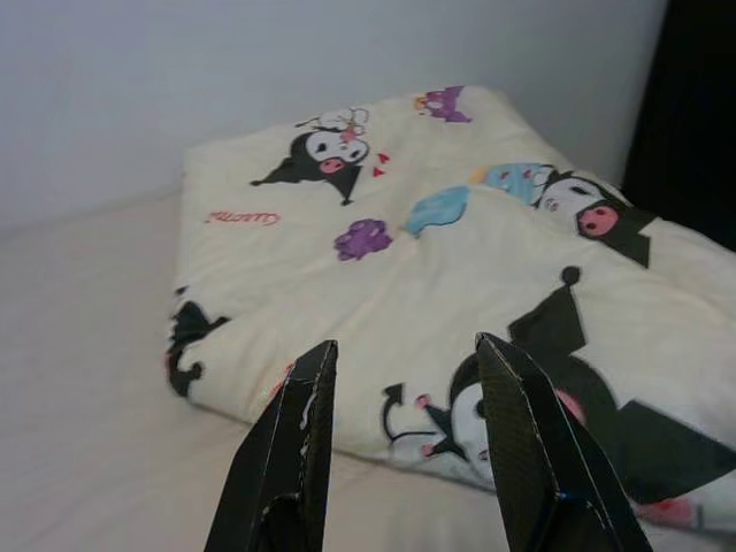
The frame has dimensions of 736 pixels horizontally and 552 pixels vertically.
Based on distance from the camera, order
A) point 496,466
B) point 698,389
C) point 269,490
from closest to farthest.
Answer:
1. point 269,490
2. point 496,466
3. point 698,389

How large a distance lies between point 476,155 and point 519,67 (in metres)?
0.36

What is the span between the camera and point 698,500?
1.016 feet

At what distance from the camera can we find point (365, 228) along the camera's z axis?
0.63m

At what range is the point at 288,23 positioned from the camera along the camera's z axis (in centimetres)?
79.0

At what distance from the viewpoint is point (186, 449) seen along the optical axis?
48.8 cm

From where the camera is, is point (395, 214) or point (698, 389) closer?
point (698, 389)

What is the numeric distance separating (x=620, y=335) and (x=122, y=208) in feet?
2.85

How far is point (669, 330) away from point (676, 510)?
0.13m

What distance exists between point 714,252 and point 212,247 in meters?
0.61

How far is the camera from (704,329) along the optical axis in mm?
355

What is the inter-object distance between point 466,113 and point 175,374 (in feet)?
2.09

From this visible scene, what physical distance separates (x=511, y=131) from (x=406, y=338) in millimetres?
476

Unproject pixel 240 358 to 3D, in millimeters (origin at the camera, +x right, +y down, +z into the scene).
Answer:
(-123, 79, 446)

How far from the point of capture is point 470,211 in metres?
0.50

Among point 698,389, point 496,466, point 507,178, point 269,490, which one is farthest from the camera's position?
point 507,178

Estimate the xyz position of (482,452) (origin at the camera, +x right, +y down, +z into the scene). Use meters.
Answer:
(0.086, 0.137, 0.362)

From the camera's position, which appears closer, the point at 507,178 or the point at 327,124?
the point at 507,178

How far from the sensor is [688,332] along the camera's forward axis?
35.5cm

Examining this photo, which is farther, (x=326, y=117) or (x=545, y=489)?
(x=326, y=117)

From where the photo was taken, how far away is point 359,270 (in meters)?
0.49

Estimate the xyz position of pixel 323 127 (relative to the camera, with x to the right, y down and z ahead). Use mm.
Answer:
(-84, -264, 835)

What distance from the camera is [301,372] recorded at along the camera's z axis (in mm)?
94
